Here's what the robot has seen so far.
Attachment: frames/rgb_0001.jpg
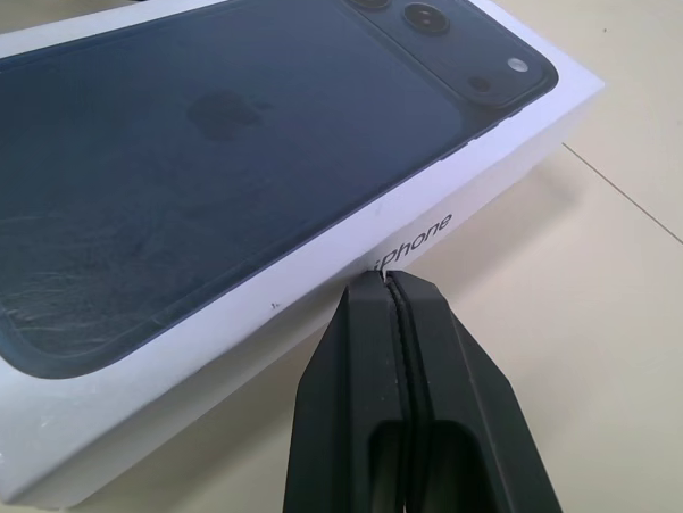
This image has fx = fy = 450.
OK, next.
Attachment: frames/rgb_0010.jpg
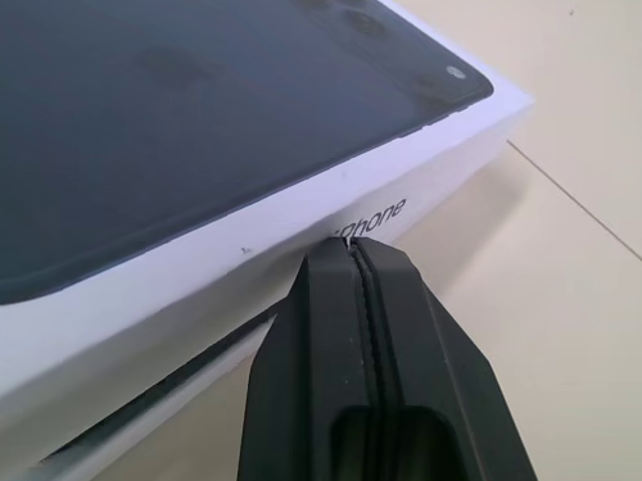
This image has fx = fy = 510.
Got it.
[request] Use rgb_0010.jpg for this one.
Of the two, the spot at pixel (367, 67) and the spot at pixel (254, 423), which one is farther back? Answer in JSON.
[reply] {"estimate": "spot at pixel (367, 67)"}
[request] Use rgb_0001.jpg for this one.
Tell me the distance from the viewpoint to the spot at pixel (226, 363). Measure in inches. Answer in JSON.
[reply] {"estimate_in": 3.2}
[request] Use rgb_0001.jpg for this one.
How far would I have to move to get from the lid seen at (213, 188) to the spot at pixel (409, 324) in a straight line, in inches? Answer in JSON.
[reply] {"estimate_in": 2.0}
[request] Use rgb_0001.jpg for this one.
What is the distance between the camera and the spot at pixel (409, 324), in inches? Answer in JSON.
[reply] {"estimate_in": 2.9}
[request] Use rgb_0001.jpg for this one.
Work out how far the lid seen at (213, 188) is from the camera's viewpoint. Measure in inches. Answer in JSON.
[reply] {"estimate_in": 3.7}
